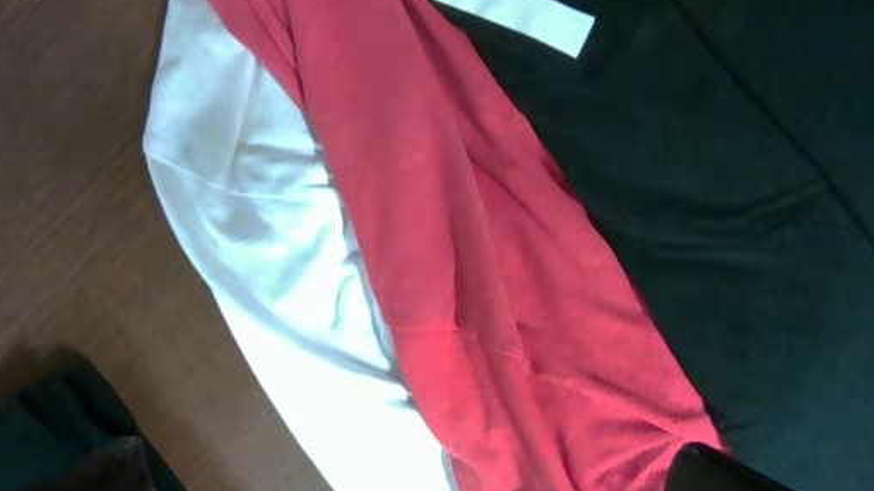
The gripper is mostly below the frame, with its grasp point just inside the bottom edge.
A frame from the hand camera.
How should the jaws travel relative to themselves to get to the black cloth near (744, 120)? Right: 12.0 centimetres / up: 3.7 centimetres / forward: 13.0 centimetres.
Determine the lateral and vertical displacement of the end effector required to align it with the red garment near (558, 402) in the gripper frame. Right: 6.1 centimetres / down: 7.3 centimetres.
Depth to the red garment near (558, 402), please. 22.5 centimetres.
